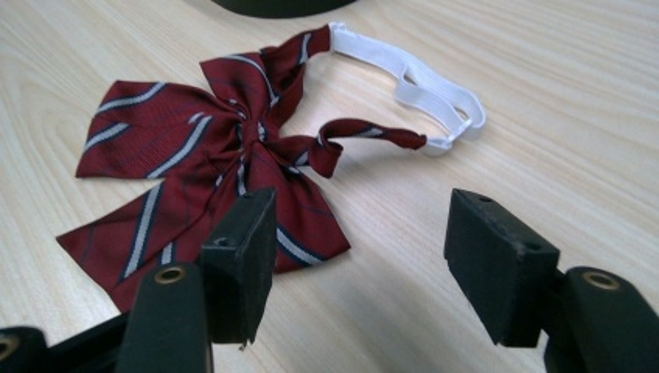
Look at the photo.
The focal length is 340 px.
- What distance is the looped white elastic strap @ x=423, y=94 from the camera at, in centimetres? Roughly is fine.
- 17 centimetres
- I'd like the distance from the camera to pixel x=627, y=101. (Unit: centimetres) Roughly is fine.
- 16 centimetres
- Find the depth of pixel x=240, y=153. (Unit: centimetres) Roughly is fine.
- 16 centimetres
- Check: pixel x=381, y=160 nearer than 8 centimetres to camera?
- No
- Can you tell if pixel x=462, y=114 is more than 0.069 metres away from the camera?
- Yes
